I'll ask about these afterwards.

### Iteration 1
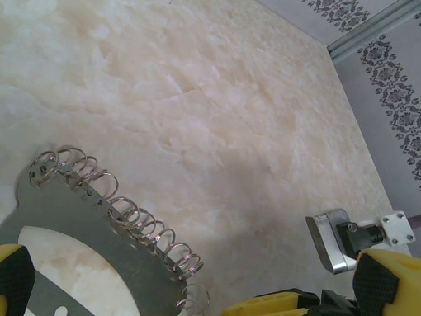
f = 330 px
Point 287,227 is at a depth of 390 millimetres.
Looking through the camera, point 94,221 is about 229 millimetres away.
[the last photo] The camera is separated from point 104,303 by 214 millimetres.

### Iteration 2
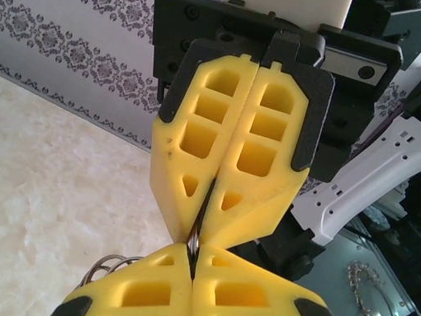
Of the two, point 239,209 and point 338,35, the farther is point 338,35.
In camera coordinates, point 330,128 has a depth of 151 millimetres.

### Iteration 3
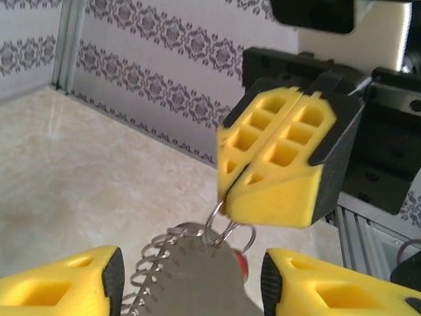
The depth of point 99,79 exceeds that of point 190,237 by 634 millimetres.

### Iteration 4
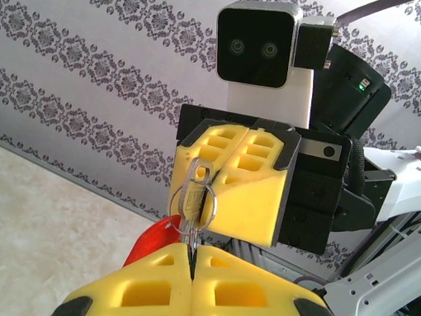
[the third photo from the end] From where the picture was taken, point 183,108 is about 106 millimetres away.
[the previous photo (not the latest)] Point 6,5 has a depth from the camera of 553 millimetres.
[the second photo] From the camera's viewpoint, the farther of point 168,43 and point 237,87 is point 168,43.
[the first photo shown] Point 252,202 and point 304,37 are 486 millimetres apart.
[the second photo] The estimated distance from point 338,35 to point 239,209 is 84 millimetres.
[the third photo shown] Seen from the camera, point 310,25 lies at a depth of 149 millimetres.
